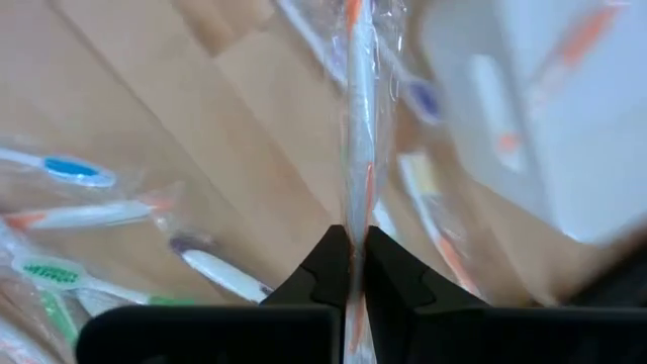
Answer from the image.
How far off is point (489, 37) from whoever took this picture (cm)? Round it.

~20 cm

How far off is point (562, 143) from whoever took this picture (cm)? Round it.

~22 cm

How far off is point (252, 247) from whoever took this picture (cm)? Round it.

~21 cm

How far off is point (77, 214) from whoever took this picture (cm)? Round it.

~18 cm

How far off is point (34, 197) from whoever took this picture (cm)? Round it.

~18 cm

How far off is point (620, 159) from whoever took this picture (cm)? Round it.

~24 cm

